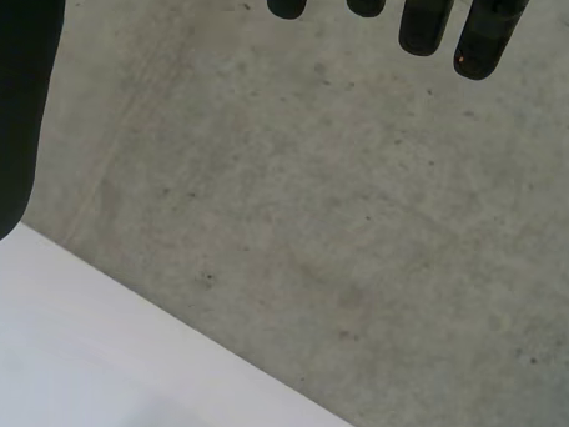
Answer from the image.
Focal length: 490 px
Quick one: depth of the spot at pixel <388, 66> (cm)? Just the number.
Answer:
63.3
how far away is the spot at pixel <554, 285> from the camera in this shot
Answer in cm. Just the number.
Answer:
65.4
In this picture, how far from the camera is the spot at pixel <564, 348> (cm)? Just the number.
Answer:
66.5
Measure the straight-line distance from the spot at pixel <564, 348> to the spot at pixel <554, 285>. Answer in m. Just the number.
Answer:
0.087
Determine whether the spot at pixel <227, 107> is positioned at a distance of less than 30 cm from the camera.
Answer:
Nope.
